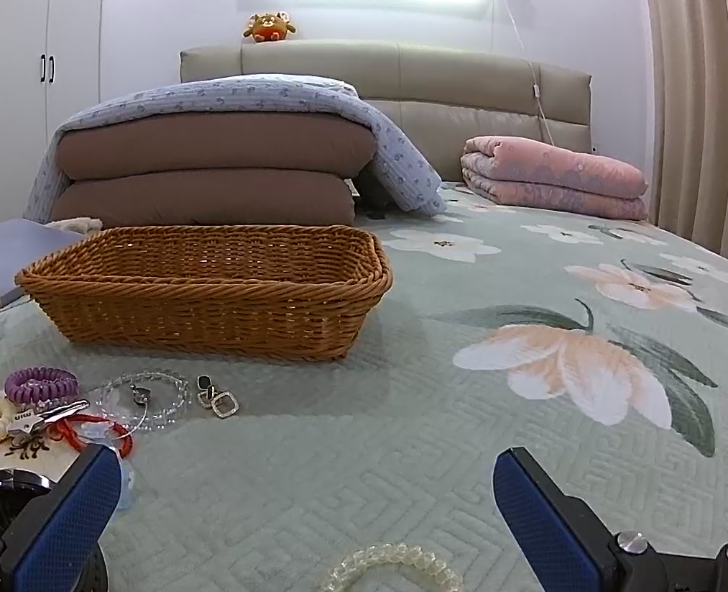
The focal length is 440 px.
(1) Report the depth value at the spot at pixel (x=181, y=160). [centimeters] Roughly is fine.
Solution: 74 centimeters.
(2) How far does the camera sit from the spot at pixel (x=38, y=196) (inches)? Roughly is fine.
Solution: 28 inches.
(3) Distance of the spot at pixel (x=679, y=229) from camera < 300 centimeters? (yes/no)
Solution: Yes.
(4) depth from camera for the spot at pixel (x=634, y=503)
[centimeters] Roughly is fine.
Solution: 18 centimeters.
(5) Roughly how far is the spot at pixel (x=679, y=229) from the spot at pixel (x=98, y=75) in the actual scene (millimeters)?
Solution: 2914 millimeters.
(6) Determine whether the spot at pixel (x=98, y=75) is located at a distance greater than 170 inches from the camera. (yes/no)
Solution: No.
